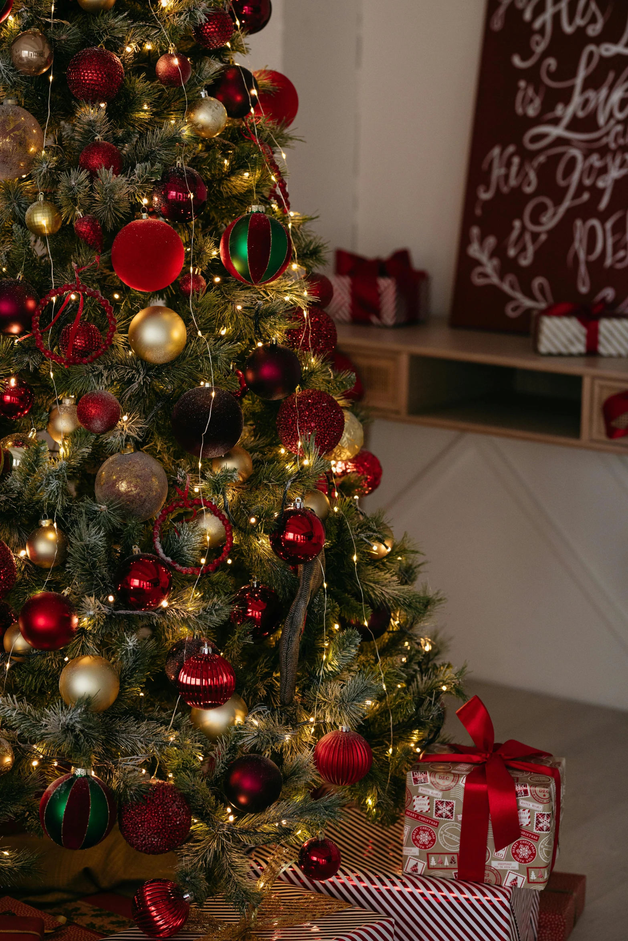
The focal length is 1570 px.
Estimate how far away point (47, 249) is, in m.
1.943
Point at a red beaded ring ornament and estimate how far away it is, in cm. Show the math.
Pixel: (191, 506)
Endpoints: (177, 487), (205, 574)
Span in the image = sqrt((205 - 177)^2 + (574 - 487)^2) = 91 px
Real span: about 11.2 cm
Distance = focal length * real span / span in the image = 1570 * 11.2 / 91 = 193.2 cm
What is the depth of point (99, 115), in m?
1.899
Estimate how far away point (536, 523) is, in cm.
325.1
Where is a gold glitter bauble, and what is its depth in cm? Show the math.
Pixel: (133, 484)
Endpoints: (100, 469), (165, 499)
Span in the image = sqrt((165 - 100)^2 + (499 - 469)^2) = 72 px
Real span: about 8.5 cm
Distance = focal length * real span / span in the image = 1570 * 8.5 / 72 = 185.3 cm
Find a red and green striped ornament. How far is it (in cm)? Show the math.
Pixel: (77, 810)
Endpoints: (65, 848), (89, 772)
Span in the image = sqrt((89 - 65)^2 + (848 - 772)^2) = 80 px
Real span: about 9.2 cm
Distance = focal length * real span / span in the image = 1570 * 9.2 / 80 = 180.5 cm
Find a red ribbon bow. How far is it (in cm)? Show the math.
Pixel: (491, 789)
Endpoints: (478, 696), (482, 881)
Span in the image = sqrt((482 - 478)^2 + (881 - 696)^2) = 185 px
Real span: about 24.1 cm
Distance = focal length * real span / span in the image = 1570 * 24.1 / 185 = 204.5 cm
